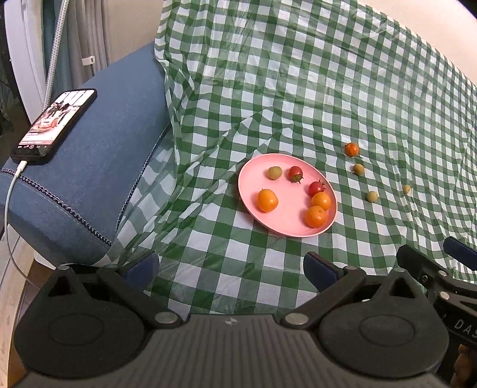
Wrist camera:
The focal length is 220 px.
**Question:** Do you think the orange at pixel x=267, y=201 is too wide for the gripper fingers if they open to 1 cm? Return a boolean.
**Answer:** true

**Question:** From the camera's view, to reach the yellow-green fruit at pixel x=371, y=197, which way must the orange at pixel x=267, y=201 travel horizontally?
**Answer:** right

**Question:** Is the phone on the right-hand or left-hand side of the yellow-green fruit at pixel x=371, y=197 in this picture?
**Answer:** left

